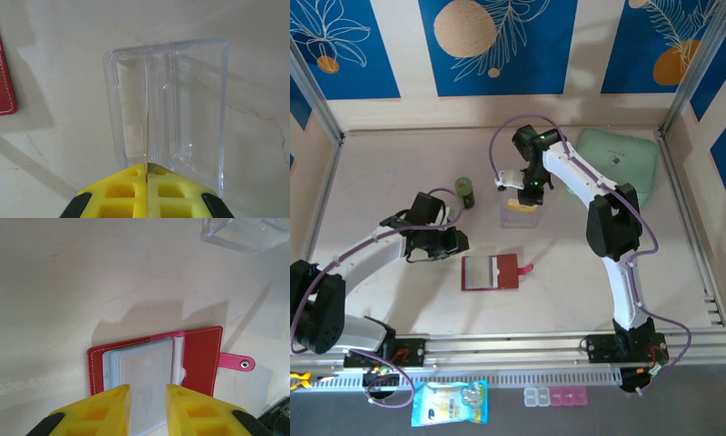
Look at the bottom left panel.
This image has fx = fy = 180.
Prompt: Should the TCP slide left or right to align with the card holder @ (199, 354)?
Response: Right.

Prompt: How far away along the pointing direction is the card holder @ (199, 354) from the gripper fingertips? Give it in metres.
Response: 0.103 m.

